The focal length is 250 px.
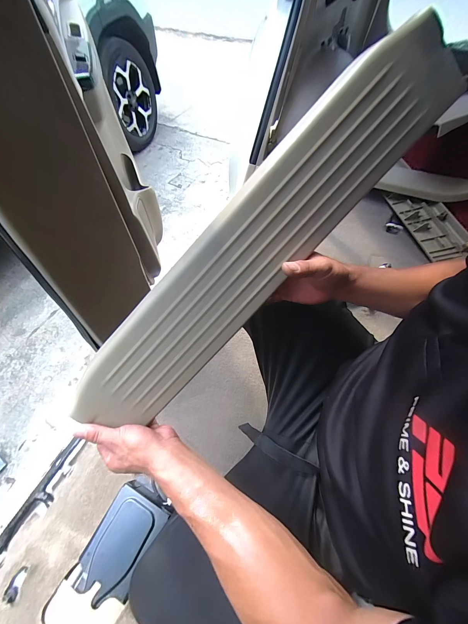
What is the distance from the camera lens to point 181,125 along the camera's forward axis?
2119mm

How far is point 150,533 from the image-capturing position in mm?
497

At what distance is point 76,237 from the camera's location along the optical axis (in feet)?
1.629

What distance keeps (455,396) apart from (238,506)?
25.8 centimetres

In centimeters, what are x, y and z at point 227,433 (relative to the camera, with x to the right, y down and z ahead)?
(-1.6, 30.5, 62.8)

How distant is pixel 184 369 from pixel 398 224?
89.1cm

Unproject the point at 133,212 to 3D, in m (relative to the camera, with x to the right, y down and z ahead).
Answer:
(-0.251, -0.248, 0.614)

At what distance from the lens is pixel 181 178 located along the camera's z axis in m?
1.905

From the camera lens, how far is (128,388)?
34.4 cm

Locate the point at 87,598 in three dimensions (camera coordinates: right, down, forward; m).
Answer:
(-0.260, 0.510, 0.450)

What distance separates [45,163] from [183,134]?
2.173 metres

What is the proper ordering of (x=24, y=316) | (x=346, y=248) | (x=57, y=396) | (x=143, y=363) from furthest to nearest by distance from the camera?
(x=24, y=316) → (x=57, y=396) → (x=346, y=248) → (x=143, y=363)

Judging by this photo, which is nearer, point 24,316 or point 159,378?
point 159,378

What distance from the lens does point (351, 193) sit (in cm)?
31.1

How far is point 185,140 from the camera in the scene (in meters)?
2.107

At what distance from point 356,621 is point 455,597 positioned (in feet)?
0.407

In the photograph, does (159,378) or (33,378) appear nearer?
(159,378)

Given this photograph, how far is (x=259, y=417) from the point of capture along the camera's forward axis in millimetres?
645

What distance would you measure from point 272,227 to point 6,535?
2.872 ft

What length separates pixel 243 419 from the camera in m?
0.645

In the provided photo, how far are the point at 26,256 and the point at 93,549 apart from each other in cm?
56.0

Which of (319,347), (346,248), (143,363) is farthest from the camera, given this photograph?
(346,248)

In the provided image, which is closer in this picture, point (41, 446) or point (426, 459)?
point (426, 459)
